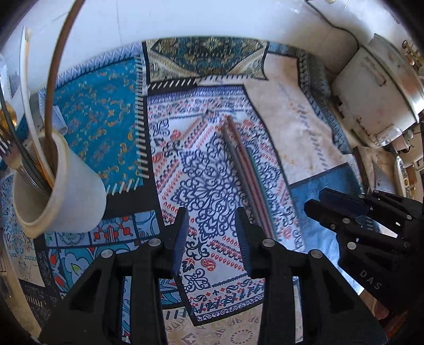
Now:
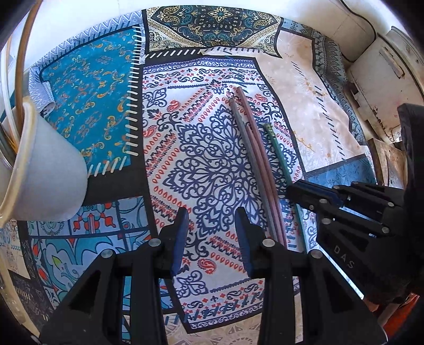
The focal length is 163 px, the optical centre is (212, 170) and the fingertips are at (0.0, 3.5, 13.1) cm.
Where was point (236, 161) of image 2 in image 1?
[228, 180]
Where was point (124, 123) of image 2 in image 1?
[135, 150]
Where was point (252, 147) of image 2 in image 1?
[241, 167]
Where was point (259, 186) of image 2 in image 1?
[248, 198]
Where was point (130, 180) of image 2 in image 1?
[144, 198]
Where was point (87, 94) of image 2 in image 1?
[98, 122]
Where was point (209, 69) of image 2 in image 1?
[203, 99]
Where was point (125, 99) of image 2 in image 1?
[134, 128]
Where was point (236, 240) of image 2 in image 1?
[231, 242]
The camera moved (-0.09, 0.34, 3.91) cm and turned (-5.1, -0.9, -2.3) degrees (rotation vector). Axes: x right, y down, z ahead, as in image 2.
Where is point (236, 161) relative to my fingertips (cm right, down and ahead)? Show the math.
In image 1: (228, 180)
Lens distortion: small
Corrected for the turn = (228, 180) rotated by (5.1, 0.9, 2.3) degrees = (230, 166)
Shift in x = 230 - 236 = -6 px, too small to triangulate
Depth by eye ≈ 15.9 cm
Right of the camera = (x - centre x) × depth / focal length = (236 - 212) × 15.9 / 163 = 2.3 cm
Down from the camera = (y - centre y) × depth / focal length = (161 - 170) × 15.9 / 163 = -0.9 cm
Offset = (right, down, depth) - fingertips = (2.3, -0.9, 15.9) - (0.0, 3.5, 13.1) = (2.3, -4.4, 2.8) cm
Would the fingertips close on that exact spot? no
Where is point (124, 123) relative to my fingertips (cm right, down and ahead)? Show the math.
In image 1: (135, 150)
Lens distortion: too large to triangulate
Depth by eye ≈ 14.9 cm
Right of the camera ≈ -9.3 cm
Down from the camera ≈ -5.0 cm
Offset = (right, down, depth) - fingertips = (-9.3, -5.0, 14.9) - (0.0, 3.5, 13.1) = (-9.3, -8.5, 1.8) cm
Would the fingertips close on that exact spot? no
